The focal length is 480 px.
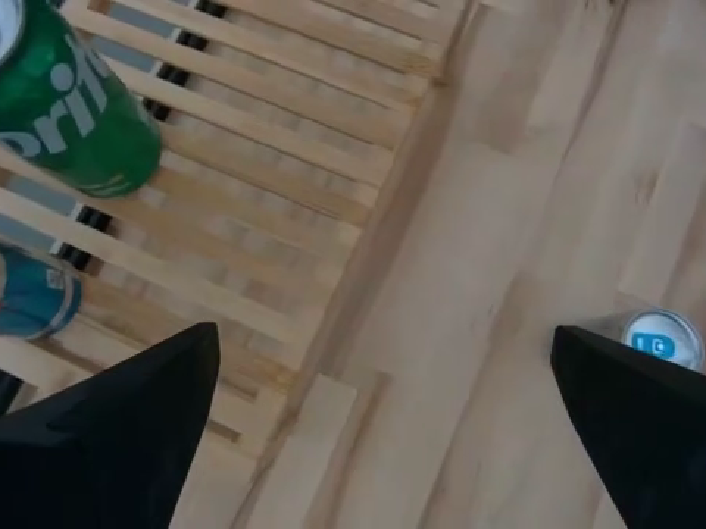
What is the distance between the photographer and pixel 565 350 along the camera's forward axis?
0.346 feet

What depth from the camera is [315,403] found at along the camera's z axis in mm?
434

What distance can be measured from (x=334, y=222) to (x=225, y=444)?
0.144 meters

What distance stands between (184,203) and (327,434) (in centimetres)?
24.7

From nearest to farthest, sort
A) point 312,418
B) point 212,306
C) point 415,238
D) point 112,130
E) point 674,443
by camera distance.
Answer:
point 674,443 → point 112,130 → point 212,306 → point 312,418 → point 415,238

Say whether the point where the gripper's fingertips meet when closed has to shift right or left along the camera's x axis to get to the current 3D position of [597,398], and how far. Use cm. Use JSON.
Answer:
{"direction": "right", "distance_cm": 3.7}

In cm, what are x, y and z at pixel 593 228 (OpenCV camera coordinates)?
(23.2, -3.5, 45.8)

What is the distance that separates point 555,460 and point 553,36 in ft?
1.387

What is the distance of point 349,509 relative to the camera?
1.367 feet

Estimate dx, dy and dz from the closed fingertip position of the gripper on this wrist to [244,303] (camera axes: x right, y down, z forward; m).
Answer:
(-0.075, 0.003, 0.174)

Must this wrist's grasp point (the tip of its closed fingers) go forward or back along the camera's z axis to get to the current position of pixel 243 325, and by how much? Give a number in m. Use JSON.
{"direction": "forward", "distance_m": 0.172}

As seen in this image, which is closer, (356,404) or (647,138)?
(356,404)

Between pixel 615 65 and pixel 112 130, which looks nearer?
pixel 112 130

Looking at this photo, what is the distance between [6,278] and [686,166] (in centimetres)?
56.0

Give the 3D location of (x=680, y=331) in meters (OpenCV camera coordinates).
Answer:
(0.212, 0.044, 0.305)

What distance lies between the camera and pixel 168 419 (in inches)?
3.19

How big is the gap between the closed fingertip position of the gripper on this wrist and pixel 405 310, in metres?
0.341

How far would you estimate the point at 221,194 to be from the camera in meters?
0.295

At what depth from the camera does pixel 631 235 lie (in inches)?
17.92

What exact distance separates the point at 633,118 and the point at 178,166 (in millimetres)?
439

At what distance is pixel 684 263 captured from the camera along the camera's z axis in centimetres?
44.9

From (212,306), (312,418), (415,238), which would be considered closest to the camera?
(212,306)

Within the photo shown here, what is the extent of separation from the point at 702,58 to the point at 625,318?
1.145ft

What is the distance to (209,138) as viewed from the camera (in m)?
0.308

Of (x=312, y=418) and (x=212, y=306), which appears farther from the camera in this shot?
(x=312, y=418)

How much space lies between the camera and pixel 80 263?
30.0cm

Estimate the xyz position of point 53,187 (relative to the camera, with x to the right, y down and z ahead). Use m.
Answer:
(-0.190, -0.049, 0.301)
